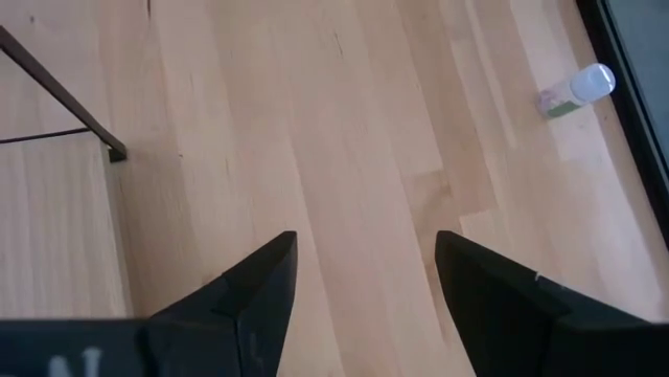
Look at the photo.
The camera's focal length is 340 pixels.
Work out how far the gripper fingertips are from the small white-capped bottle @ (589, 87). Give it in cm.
About 33.3 cm.
